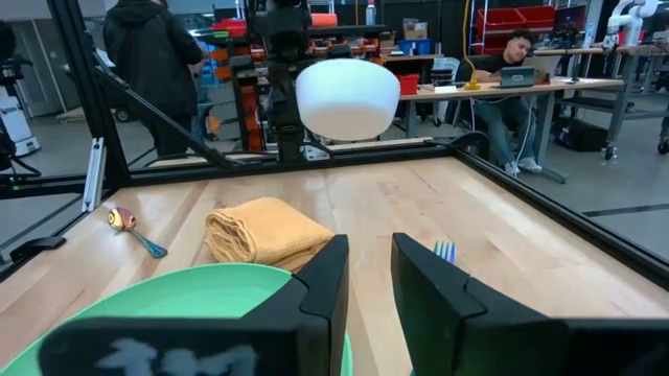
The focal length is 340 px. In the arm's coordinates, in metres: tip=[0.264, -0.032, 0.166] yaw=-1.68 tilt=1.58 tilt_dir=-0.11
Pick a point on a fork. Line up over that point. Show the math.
Fork: pixel (444, 247)
Going straight down, the gripper lands: below the image
Gap right in the image ≈ 0.109 m
Gap up in the image ≈ 0.257 m
Image right, in the arm's axes = (cos(yaw), sin(yaw)) = (cos(-1.68), sin(-1.68)) = (-0.109, -0.994)
Image up, in the arm's axes = (-sin(yaw), cos(yaw)) = (0.994, -0.109)
Move = gap right · image right + gap up · image up = 0.109 · (-0.109, -0.994) + 0.257 · (0.994, -0.109) = (0.244, -0.136) m
Goal = tip + move = (0.264, -0.032) + (0.244, -0.136) = (0.508, -0.168) m
Length of the move = √(0.244² + (-0.136)²) = 0.279 m
Lined up before moving (within 0.02 m)? 0.279 ≥ 0.02, so no
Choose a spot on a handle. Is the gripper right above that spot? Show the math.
Handle: pixel (157, 251)
Going straight down, the gripper lands: below the image
Gap right in the image ≈ -0.263 m
Gap up in the image ≈ 0.295 m
Image right, in the arm's axes = (cos(yaw), sin(yaw)) = (cos(-1.68), sin(-1.68)) = (-0.109, -0.994)
Image up, in the arm's axes = (-sin(yaw), cos(yaw)) = (0.994, -0.109)
Move = gap right · image right + gap up · image up = -0.263 · (-0.109, -0.994) + 0.295 · (0.994, -0.109) = (0.322, 0.229) m
Goal = tip + move = (0.264, -0.032) + (0.322, 0.229) = (0.586, 0.197) m
Length of the move = √(0.322² + 0.229²) = 0.395 m
Lined up (within 0.02 m)? 0.395 ≥ 0.02, so no
